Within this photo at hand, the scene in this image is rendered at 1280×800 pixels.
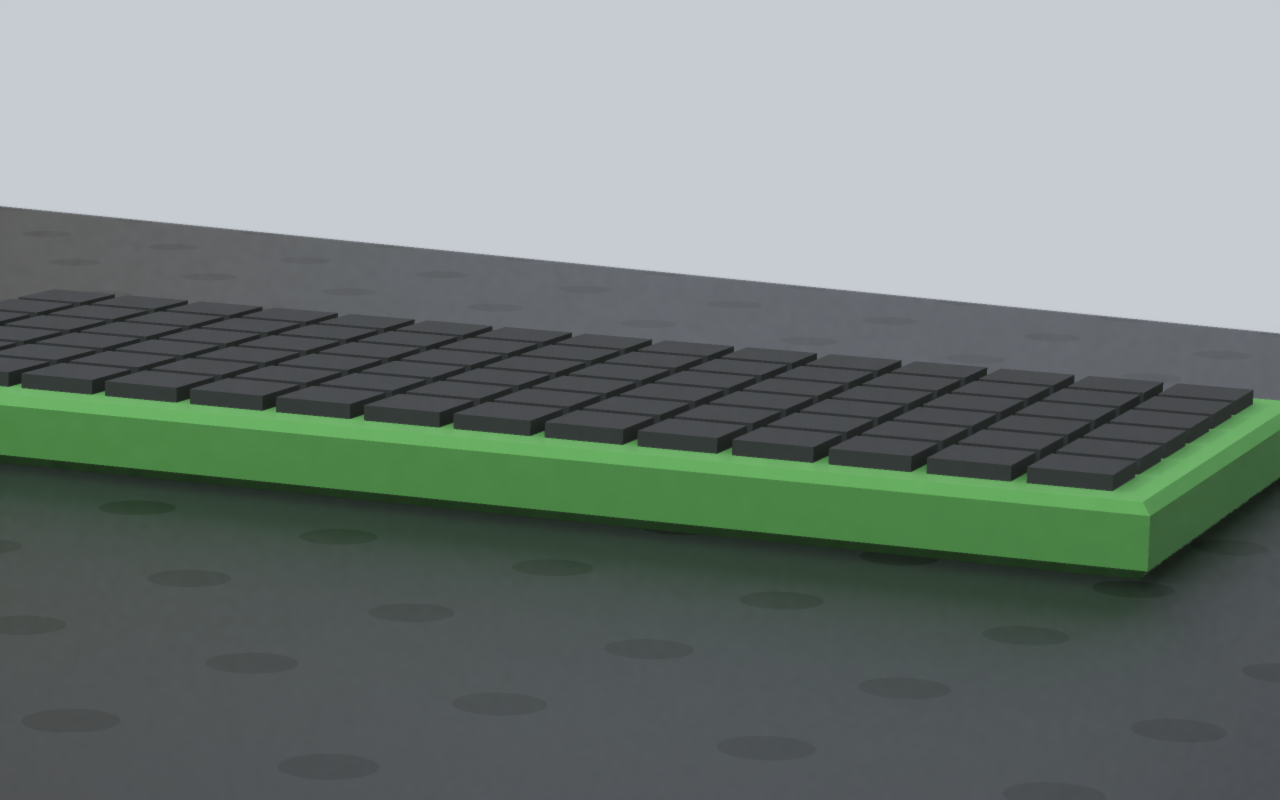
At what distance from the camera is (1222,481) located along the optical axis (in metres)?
0.745

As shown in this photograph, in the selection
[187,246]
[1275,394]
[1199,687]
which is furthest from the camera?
[187,246]

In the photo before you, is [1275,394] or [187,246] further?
[187,246]

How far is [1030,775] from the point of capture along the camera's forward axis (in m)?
0.561

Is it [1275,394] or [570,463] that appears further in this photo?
[1275,394]

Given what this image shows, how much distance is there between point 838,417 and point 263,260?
0.374m

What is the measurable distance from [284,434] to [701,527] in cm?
8.7

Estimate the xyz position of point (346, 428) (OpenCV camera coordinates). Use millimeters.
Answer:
(-56, 5, 753)

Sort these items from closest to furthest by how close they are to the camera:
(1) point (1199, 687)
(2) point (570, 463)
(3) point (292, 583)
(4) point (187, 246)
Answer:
1. (1) point (1199, 687)
2. (3) point (292, 583)
3. (2) point (570, 463)
4. (4) point (187, 246)

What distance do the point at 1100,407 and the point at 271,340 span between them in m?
0.181

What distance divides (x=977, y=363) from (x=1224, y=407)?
16.7 cm

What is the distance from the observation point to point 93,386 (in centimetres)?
78.2

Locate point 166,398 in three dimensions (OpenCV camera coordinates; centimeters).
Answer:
(-9.3, 0.0, 77.6)

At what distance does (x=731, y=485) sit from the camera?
2.373 feet

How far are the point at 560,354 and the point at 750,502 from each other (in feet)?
0.387

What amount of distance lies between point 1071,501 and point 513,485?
4.26 inches

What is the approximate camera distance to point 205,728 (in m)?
0.575

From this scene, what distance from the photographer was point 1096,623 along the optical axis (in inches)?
26.06

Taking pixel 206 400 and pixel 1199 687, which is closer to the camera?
pixel 1199 687

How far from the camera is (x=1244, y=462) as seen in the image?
762 mm

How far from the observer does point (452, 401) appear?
2.516ft

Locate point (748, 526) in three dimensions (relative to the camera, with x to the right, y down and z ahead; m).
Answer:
(0.020, 0.023, 0.723)

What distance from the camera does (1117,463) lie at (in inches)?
28.25
